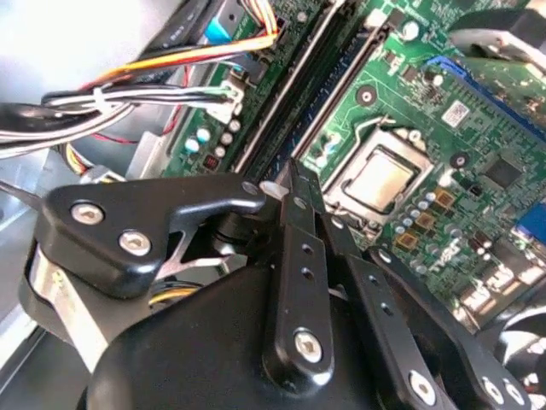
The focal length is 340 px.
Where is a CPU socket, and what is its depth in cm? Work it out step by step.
Pixel: (370, 185)
Edge pixels: (350, 215), (404, 141)
Size in pixels = sqrt((404 - 350)**2 + (215 - 141)**2) = 92 px
Physical size ~ 5.7 cm
Distance = focal length * physical size / size in pixels = 340 * 5.7 / 92 = 21.1 cm
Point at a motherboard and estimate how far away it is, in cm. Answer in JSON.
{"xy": [420, 134], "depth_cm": 19.9}
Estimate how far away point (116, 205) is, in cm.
8.0
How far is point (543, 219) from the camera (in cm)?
21.8
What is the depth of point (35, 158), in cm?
16.1
